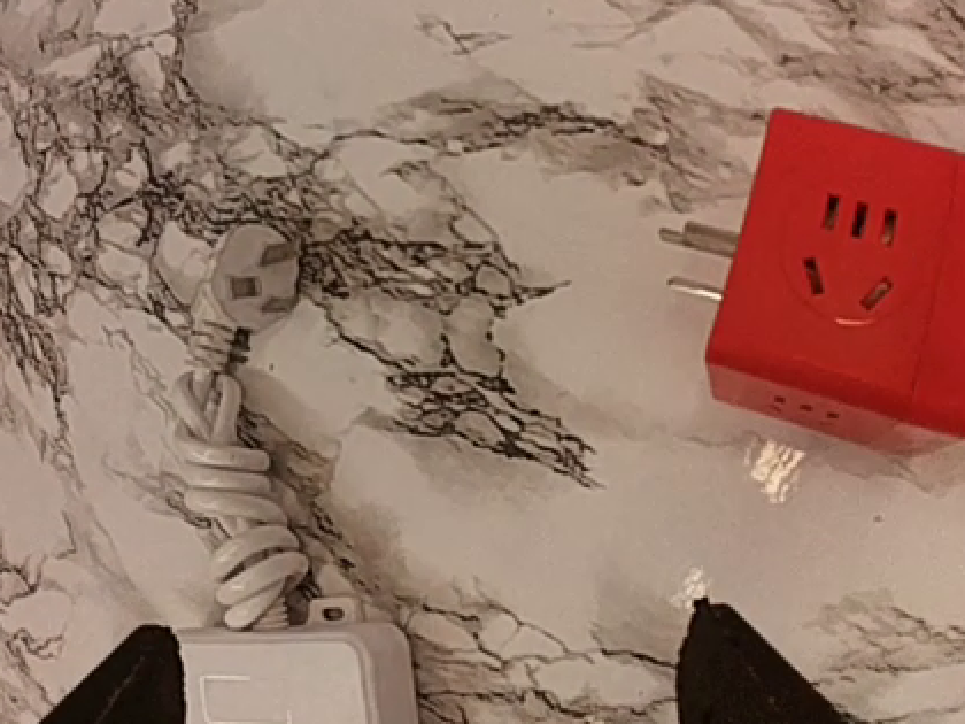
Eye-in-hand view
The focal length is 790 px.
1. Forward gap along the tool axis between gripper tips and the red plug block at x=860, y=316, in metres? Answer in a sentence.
To be level with the red plug block at x=860, y=316, the gripper must still advance 0.06 metres.
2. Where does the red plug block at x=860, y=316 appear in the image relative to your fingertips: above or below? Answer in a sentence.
In the image, the red plug block at x=860, y=316 is above the fingertips.
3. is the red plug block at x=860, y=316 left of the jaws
No
